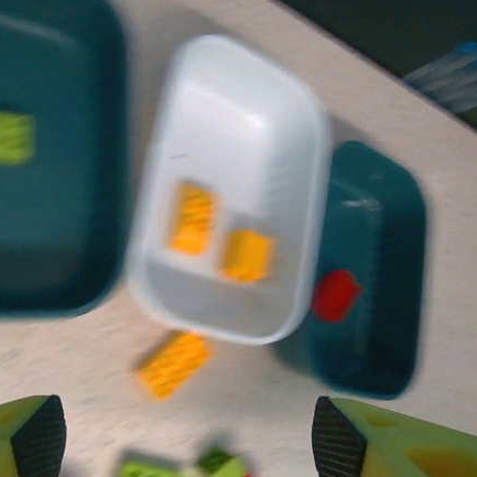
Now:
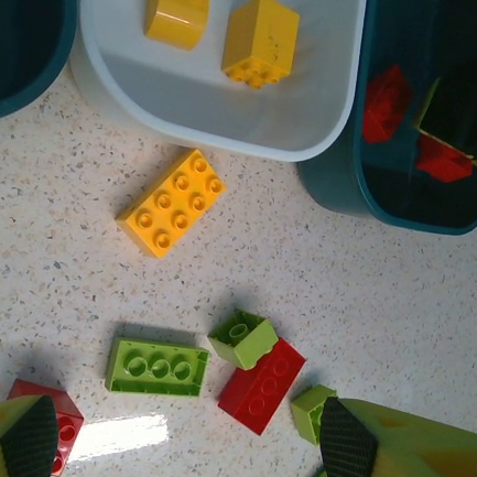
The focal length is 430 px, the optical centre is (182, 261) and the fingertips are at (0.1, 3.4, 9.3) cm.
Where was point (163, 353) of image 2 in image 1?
out of view
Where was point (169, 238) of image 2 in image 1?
[167, 388]
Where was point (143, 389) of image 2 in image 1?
out of view
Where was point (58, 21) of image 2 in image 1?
[114, 256]
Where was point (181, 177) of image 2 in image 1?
[180, 346]
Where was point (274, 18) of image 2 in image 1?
[251, 243]
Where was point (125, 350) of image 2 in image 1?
[127, 472]
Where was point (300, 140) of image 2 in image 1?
[264, 329]
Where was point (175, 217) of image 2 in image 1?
[174, 373]
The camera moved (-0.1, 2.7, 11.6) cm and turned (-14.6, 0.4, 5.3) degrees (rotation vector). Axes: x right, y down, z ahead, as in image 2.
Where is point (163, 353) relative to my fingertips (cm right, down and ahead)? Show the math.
Match in image 1: out of view, so can't triangulate
Estimated depth ~ 27.3 cm
Right of the camera = (x - centre x) * depth / focal length = (163 - 182) * 27.3 / 430 = -1.2 cm
Down from the camera = (y - centre y) * depth / focal length = (353 - 261) * 27.3 / 430 = 5.8 cm
From the fingertips = (right, down, depth) - fingertips = (-1.2, 5.8, 27.3) - (0.1, 3.4, 9.3) = (-1.3, 2.4, 18.0) cm
Would the fingertips close on that exact spot? no
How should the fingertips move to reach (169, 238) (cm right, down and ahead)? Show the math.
Match in image 1: (167, 388)
Lens distortion: small
Corrected for the turn = (167, 388) rotated by (14.6, -0.4, -5.3) degrees = (171, 276)
Disparity in y = 276 - 238 = 38 px
Pixels from centre = 276 - 261 = 15 px
Depth = (focal length * move down - pixels from centre * move ahead) / disparity = (430 * 2.7 - 15 * 11.6) / 38 = (1161 - 174) / 38 = 987 / 38 = 26.0 cm
Right of the camera = (x - centre x) * depth / focal length = (169 - 182) * 26.0 / 430 = -0.8 cm
Down from the camera = (y - centre y) * depth / focal length = (238 - 261) * 26.0 / 430 = -1.4 cm
From the fingertips = (right, down, depth) - fingertips = (-0.8, -1.4, 26.0) - (0.1, 3.4, 9.3) = (-0.9, -4.8, 16.7) cm
Would the fingertips close on that exact spot? no
